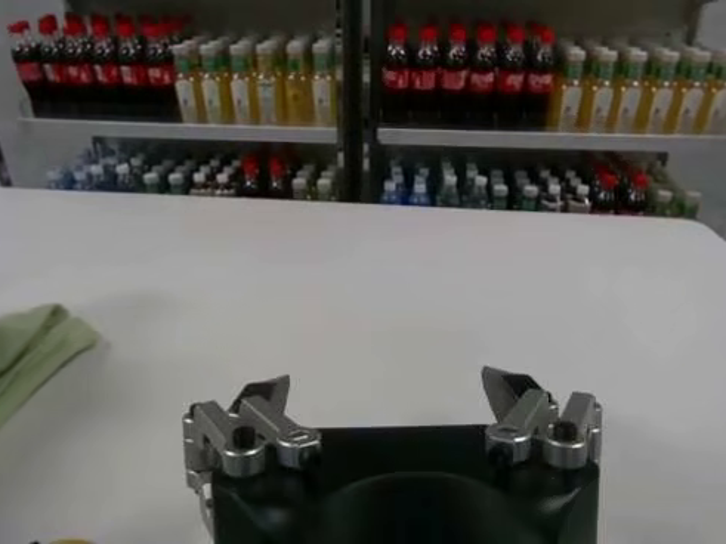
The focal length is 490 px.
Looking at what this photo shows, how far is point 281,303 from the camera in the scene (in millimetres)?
428

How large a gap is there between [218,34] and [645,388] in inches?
59.76

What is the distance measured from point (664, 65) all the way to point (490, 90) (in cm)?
40.5

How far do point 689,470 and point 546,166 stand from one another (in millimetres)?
1297

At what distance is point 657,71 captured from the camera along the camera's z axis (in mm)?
1149

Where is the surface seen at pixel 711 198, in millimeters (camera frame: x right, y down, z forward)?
(995, -209, 1362)

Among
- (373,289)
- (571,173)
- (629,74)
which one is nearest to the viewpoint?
(373,289)

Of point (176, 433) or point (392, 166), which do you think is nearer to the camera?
point (176, 433)

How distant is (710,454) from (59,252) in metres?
0.585

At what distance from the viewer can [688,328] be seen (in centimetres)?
39.7

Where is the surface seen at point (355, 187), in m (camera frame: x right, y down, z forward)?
(-0.019, -0.220, 1.275)

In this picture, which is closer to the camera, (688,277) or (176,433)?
(176,433)

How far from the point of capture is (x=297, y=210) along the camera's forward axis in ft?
1.988

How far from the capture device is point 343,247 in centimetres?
52.0

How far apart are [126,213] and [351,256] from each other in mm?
292

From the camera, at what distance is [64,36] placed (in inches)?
50.24

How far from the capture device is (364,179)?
4.117 feet

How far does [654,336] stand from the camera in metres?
0.388

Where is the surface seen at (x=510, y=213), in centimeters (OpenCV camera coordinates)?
(18.1, -7.1, 59.5)

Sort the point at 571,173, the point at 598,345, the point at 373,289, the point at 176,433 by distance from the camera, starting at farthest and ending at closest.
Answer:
1. the point at 571,173
2. the point at 373,289
3. the point at 598,345
4. the point at 176,433

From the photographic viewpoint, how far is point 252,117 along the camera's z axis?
1.299 metres

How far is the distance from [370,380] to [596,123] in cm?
112.7

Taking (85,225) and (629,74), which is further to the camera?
(629,74)
